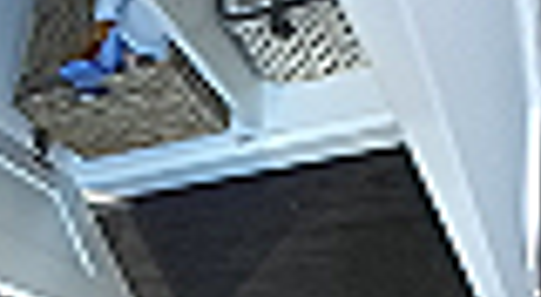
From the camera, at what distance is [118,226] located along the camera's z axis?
1.120 meters

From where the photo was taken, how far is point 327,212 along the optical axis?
965mm

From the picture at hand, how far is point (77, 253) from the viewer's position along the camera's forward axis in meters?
0.872

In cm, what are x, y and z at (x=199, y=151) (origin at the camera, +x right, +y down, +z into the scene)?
(-12.6, 0.6, 103.2)

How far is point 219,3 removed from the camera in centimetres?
91.3

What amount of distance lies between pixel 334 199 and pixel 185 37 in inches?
14.30

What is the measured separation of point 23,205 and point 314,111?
476 millimetres

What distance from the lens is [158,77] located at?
86.4cm

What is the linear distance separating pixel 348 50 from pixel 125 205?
1.698 feet

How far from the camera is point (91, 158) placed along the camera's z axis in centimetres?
109.7

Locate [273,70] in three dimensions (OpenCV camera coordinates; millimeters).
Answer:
(2, -123, 977)

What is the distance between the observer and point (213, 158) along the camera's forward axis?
3.350ft

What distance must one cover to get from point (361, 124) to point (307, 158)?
0.122 metres

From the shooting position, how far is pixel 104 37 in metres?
1.055

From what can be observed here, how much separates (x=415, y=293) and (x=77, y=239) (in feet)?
1.695

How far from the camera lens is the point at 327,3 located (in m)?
0.840

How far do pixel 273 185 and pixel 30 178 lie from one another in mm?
409

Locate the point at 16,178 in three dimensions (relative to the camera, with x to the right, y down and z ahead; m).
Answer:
(-0.392, 0.045, 0.872)
